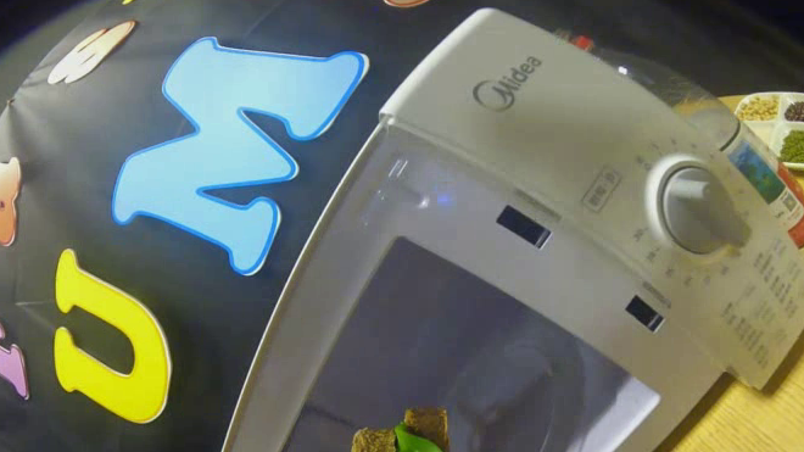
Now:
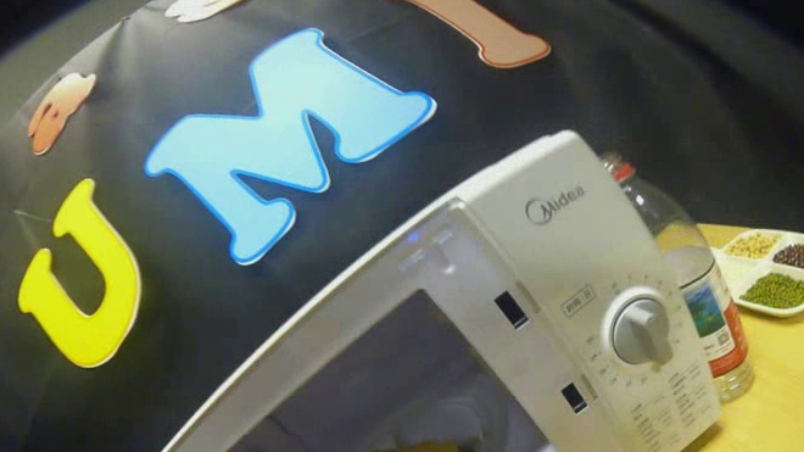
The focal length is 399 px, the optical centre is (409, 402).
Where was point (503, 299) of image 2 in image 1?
[507, 216]
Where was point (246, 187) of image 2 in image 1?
[219, 199]
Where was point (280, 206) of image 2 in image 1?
[261, 205]
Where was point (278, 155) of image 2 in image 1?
[235, 158]
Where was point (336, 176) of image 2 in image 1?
[302, 156]
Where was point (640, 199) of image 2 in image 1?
[621, 69]
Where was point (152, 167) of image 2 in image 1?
[121, 215]
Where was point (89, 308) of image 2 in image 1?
[125, 367]
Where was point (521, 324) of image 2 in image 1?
[544, 241]
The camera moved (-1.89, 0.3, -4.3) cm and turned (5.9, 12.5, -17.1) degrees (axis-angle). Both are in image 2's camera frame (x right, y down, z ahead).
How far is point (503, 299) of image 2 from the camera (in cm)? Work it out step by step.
In image 1: (507, 216)
Lens distortion: too large to triangulate
Estimated depth ≈ 17.8 cm
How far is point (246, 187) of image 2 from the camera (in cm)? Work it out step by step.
In image 1: (219, 199)
Lens distortion: too large to triangulate
Estimated depth ≈ 42.6 cm
